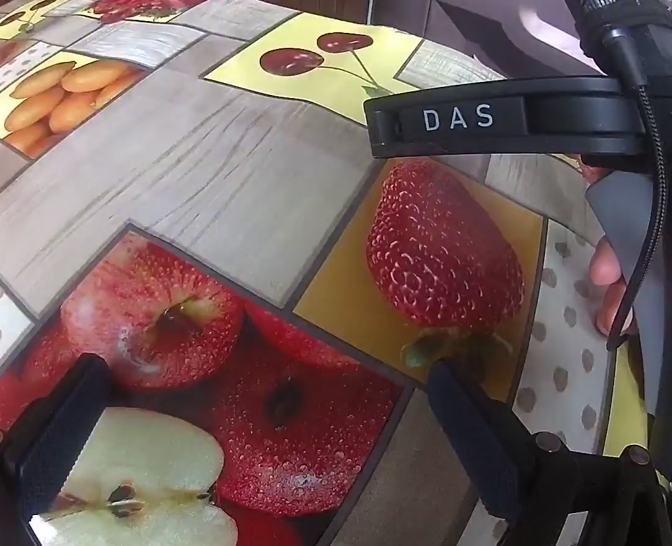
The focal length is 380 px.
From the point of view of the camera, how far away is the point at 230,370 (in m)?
0.109

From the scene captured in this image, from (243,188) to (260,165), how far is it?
1.5 cm

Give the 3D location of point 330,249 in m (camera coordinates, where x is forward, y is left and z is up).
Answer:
(0.137, 0.002, 0.009)

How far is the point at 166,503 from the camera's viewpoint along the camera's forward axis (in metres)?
0.084

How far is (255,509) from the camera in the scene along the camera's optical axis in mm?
88

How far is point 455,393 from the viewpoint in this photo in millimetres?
95

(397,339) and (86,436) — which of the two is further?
(397,339)

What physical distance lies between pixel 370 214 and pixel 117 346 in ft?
0.341

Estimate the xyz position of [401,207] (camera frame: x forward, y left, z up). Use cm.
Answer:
(15.3, -2.7, 2.6)

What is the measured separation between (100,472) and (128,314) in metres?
0.053

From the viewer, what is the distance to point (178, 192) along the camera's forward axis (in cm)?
14.3

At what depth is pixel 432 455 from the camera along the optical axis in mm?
104

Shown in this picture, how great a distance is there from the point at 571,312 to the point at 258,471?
0.134 m

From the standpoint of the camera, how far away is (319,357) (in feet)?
0.380

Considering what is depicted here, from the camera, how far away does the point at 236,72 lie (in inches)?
7.79

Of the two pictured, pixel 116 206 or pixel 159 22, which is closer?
pixel 116 206

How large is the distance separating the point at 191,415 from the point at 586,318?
15.6cm

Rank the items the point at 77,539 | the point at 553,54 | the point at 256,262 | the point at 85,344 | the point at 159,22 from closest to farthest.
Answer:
the point at 77,539 < the point at 85,344 < the point at 256,262 < the point at 159,22 < the point at 553,54

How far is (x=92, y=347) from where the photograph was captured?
103 mm

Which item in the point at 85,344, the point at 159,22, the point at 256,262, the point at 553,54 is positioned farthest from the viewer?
the point at 553,54

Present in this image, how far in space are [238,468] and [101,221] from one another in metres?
0.107

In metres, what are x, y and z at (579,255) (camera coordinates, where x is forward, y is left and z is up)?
(0.155, -0.118, 0.006)

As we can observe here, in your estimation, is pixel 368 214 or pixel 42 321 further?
pixel 368 214
